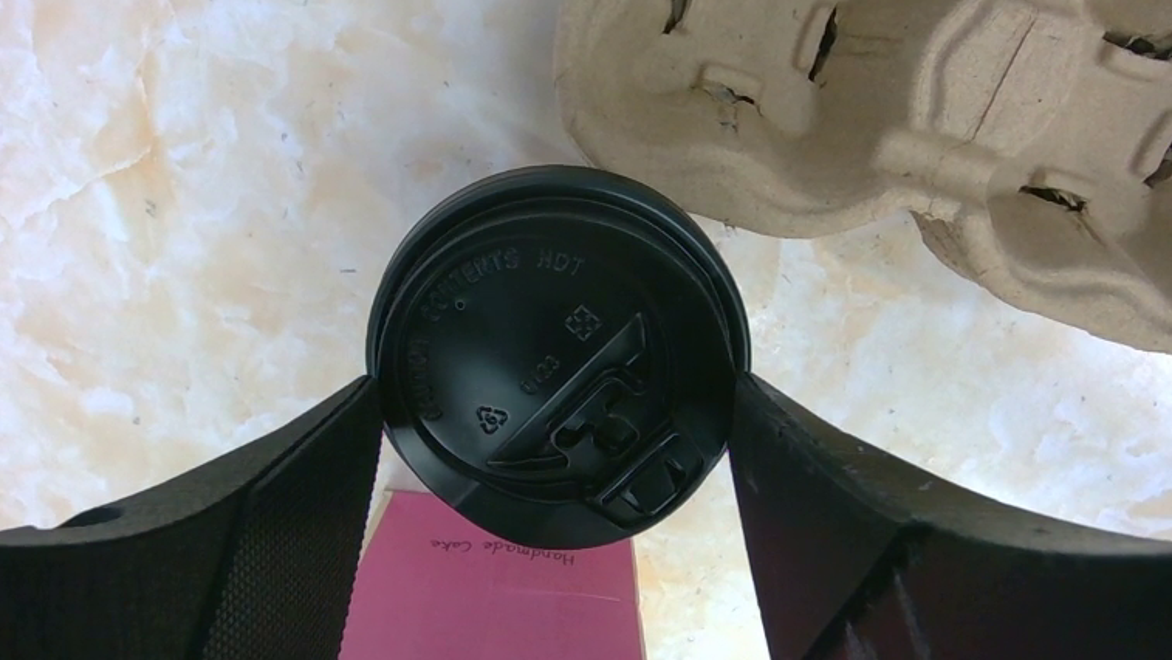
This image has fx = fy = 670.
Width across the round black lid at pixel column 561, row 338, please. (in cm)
I'd put it at 8.6 centimetres.

